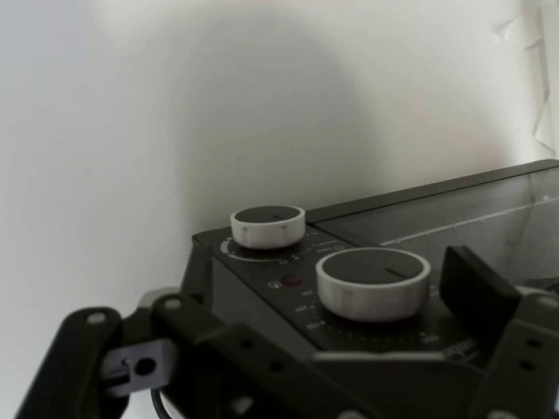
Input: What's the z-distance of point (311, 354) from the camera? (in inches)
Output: Close to 5.7 in.
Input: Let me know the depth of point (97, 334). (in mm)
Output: Around 98 mm.
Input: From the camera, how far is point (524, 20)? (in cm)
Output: Point (524, 20) sits about 42.7 cm away.
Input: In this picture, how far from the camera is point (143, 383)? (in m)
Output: Estimated at 0.112 m.
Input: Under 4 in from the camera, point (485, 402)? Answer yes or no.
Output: yes
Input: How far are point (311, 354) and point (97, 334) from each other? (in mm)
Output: ~74 mm
